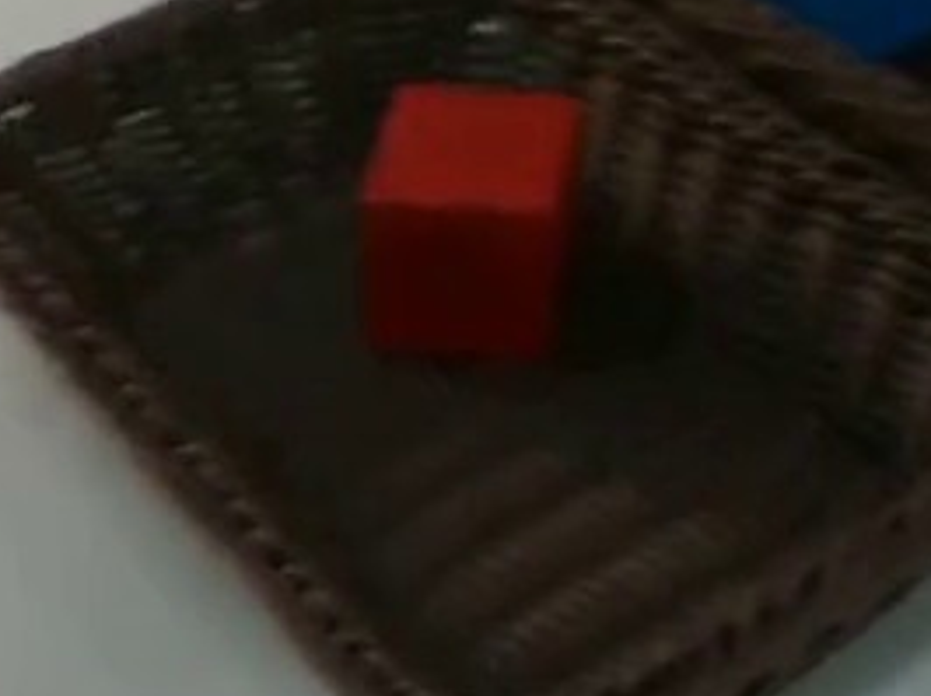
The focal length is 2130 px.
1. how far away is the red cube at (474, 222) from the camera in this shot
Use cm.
53.6 centimeters
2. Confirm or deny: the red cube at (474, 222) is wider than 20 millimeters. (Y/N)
Y
